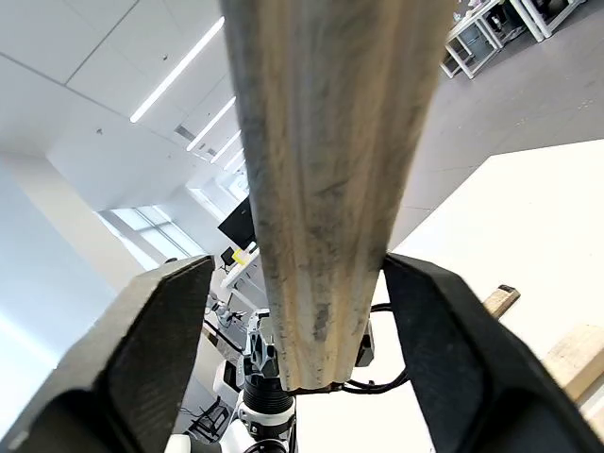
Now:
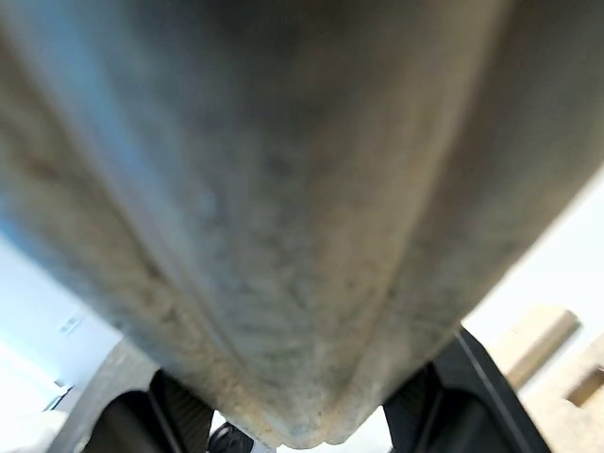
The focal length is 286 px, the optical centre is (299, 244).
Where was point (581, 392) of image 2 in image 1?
out of view
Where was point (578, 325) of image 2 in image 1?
out of view
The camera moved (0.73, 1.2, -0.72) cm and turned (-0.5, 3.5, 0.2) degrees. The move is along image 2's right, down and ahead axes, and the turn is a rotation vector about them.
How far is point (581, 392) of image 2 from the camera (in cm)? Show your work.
In image 1: out of view, so can't triangulate
Depth by eye ≈ 22.0 cm
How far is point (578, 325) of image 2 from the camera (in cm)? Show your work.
In image 1: out of view, so can't triangulate
Depth by eye ≈ 27.5 cm
